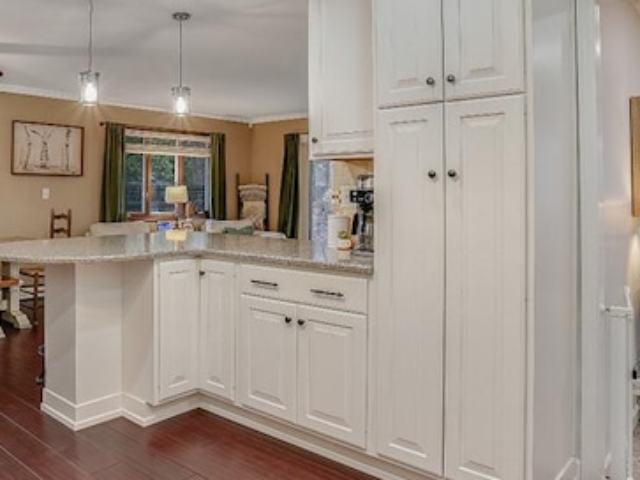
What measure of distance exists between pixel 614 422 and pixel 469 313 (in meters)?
0.98

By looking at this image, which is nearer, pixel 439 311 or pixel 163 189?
pixel 439 311

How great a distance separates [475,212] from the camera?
227 centimetres

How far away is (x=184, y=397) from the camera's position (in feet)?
10.4

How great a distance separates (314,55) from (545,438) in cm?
198

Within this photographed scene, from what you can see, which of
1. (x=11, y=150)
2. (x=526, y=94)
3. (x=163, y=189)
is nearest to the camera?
(x=526, y=94)

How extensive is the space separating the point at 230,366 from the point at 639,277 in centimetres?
257

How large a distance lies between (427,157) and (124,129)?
574 cm

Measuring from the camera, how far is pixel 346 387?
263cm

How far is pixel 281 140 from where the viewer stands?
875 centimetres

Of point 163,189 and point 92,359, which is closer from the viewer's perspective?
point 92,359

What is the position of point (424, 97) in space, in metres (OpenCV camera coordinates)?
(0.40, -0.57, 2.35)

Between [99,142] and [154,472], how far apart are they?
535 cm

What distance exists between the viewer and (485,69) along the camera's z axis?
2217 mm

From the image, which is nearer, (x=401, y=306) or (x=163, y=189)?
(x=401, y=306)

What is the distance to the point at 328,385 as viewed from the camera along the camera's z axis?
2677 millimetres

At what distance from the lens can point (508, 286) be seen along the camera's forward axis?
2.22 meters

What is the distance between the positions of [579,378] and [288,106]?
5.89 m

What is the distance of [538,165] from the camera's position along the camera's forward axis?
221cm

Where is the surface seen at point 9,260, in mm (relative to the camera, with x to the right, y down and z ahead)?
(-1482, 101, 2537)

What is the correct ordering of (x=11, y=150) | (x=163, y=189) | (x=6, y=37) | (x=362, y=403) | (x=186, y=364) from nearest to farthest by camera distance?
(x=362, y=403), (x=186, y=364), (x=6, y=37), (x=11, y=150), (x=163, y=189)

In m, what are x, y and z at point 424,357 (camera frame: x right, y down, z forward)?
(0.40, 0.46, 2.42)

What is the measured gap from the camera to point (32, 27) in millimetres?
3762
